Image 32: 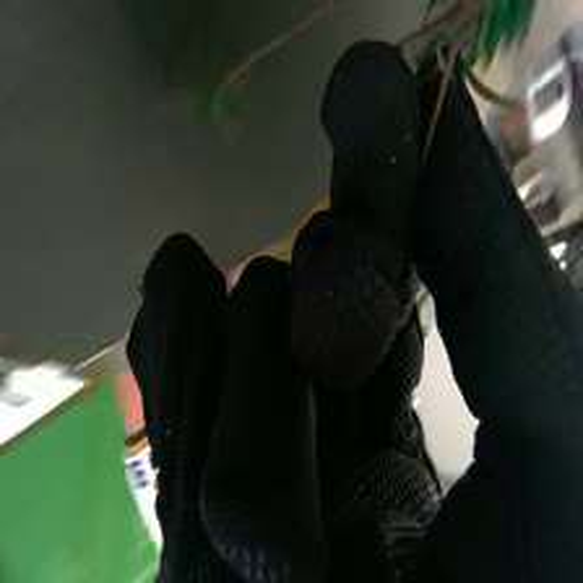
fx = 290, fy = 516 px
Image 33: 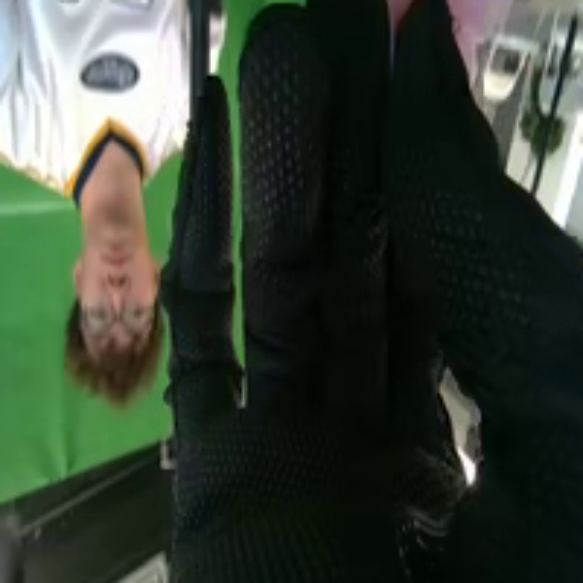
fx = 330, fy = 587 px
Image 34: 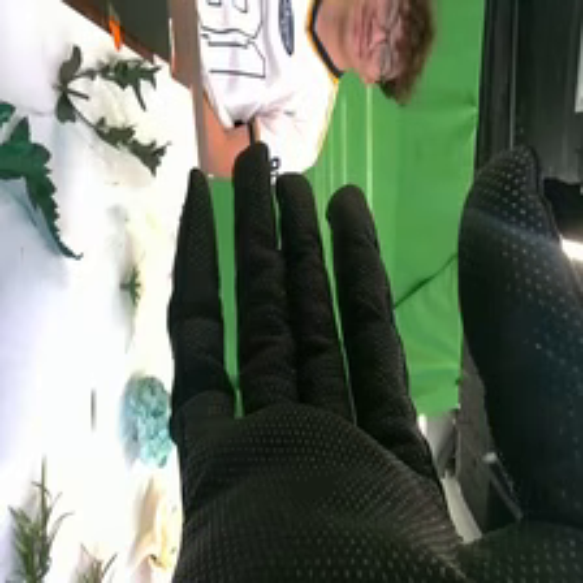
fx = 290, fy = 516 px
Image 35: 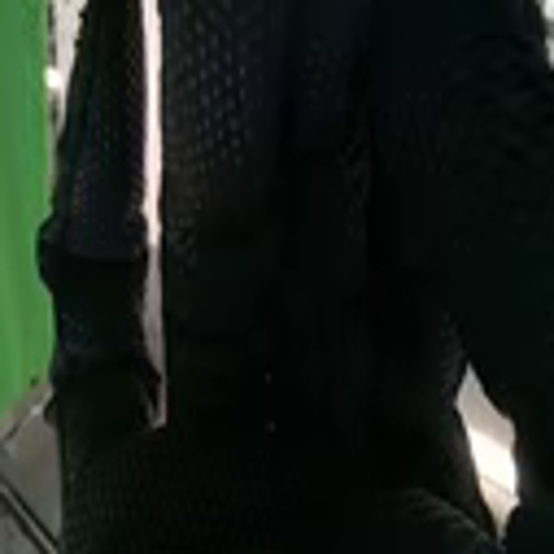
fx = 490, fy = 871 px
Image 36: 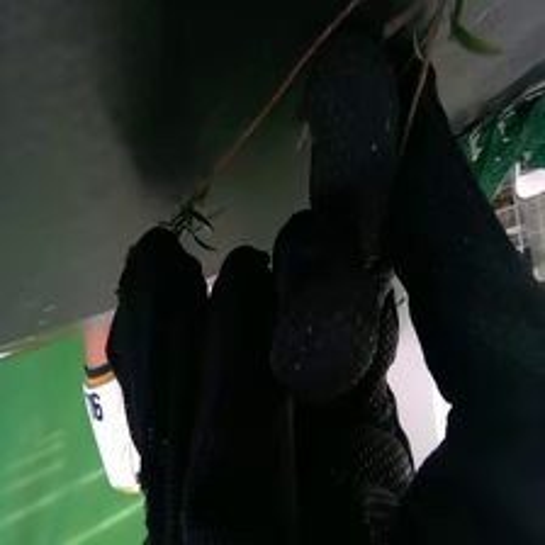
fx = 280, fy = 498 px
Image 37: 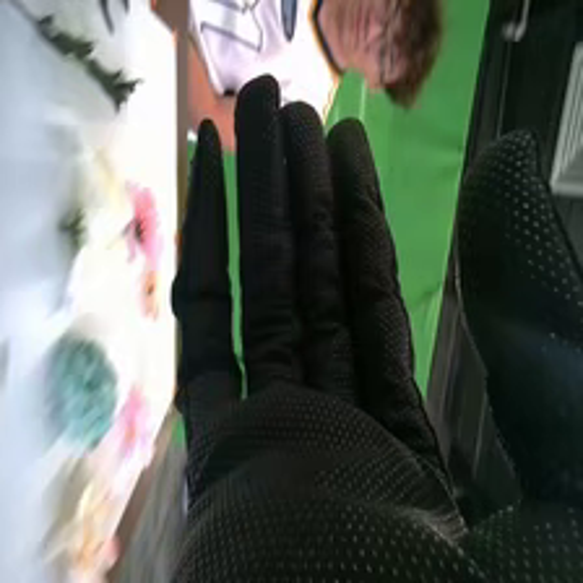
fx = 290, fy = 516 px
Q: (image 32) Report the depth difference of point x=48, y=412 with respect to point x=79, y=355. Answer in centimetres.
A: 6.6 cm.
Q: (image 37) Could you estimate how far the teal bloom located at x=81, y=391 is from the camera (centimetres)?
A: 20.3 cm.
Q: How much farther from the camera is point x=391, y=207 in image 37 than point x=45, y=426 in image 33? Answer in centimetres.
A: 26.9 cm.
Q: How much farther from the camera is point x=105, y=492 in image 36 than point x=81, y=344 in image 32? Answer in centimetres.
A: 105.8 cm.
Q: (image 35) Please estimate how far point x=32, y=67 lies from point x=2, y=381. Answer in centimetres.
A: 52.6 cm.
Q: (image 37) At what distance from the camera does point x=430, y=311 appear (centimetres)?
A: 172.1 cm.
